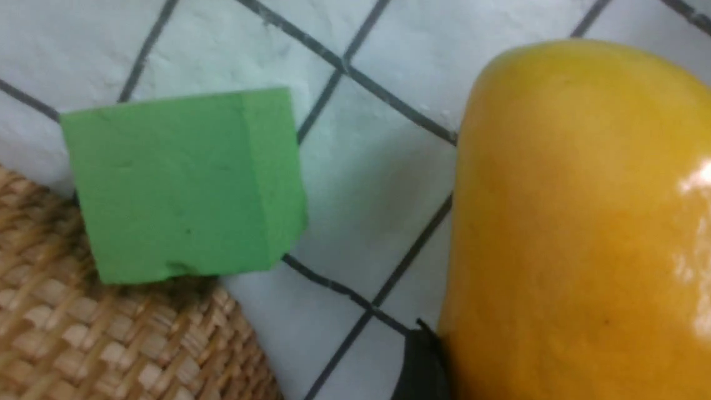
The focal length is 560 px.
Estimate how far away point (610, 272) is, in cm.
7.5
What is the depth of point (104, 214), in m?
0.10
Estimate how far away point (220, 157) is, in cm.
9.9
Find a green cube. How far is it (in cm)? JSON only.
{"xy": [182, 188], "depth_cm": 10.0}
